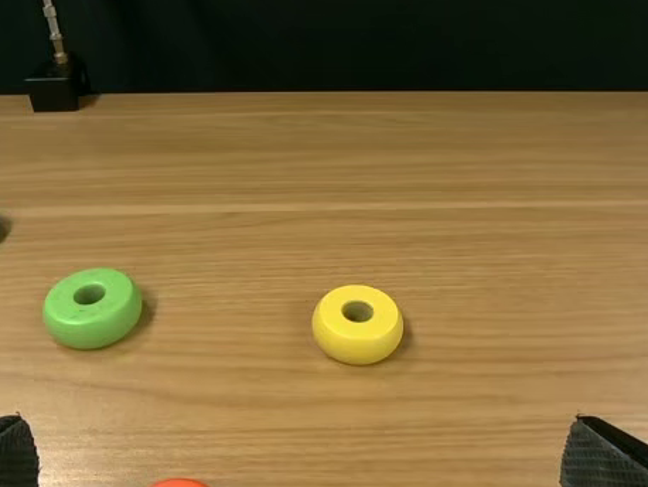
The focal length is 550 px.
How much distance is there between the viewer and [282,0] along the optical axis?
654 millimetres

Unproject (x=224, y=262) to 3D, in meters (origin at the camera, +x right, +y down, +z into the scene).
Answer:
(-0.066, 0.013, 0.361)

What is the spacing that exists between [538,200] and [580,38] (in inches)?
13.84

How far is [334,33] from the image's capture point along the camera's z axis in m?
0.673

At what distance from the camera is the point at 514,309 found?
13.14 inches

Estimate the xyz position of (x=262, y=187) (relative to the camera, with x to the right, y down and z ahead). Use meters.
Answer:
(-0.049, -0.045, 0.438)

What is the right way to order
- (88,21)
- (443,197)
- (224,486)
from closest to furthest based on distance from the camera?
1. (224,486)
2. (443,197)
3. (88,21)

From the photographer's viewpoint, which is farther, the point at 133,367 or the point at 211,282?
the point at 211,282

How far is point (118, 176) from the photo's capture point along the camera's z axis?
17.59 inches

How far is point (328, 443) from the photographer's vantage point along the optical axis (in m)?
0.256

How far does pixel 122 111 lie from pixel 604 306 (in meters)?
0.468

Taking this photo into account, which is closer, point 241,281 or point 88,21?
point 241,281

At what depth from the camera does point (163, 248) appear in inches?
14.61

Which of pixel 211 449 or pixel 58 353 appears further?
pixel 58 353

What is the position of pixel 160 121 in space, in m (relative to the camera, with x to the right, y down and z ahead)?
(-0.162, -0.122, 0.537)

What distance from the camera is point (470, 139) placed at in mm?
520

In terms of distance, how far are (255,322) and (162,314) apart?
56mm

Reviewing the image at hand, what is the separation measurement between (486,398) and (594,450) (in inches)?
8.01

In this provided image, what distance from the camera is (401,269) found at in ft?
1.183

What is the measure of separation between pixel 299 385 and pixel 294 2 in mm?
520

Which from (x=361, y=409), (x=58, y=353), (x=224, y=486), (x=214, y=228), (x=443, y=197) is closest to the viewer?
(x=224, y=486)

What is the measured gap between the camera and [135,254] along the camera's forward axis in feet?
1.200

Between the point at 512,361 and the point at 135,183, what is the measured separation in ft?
1.021
